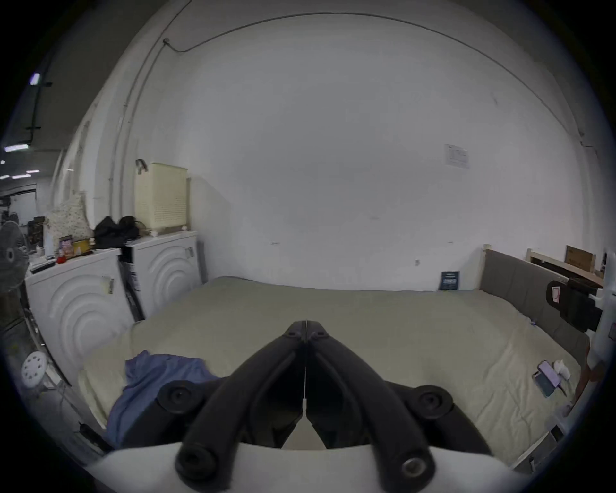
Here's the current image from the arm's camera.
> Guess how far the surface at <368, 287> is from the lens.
45.7 inches.
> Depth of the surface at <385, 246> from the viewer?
43.6 inches.
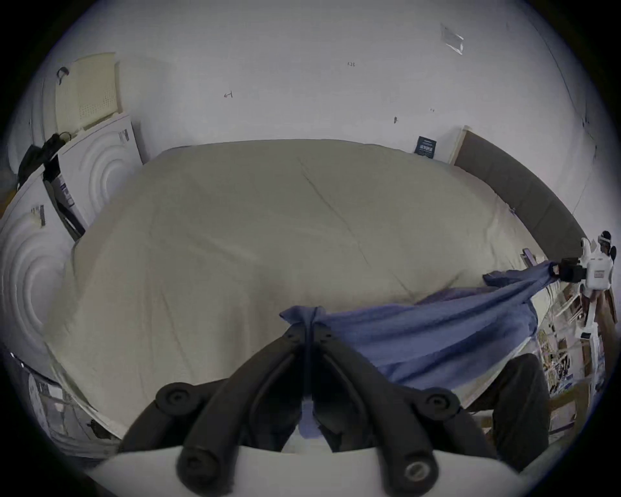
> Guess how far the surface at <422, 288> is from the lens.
11.2 inches.
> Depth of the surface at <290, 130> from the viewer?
34.7 inches.
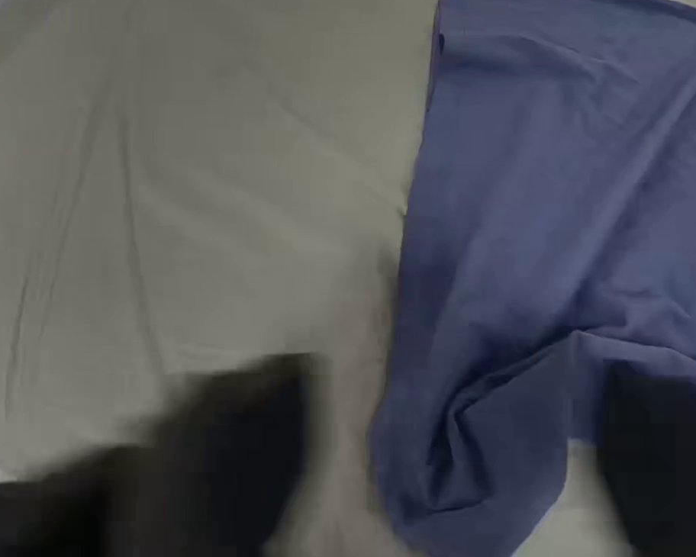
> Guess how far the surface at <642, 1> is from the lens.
11.9 inches.
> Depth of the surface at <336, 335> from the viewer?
8.2 inches.
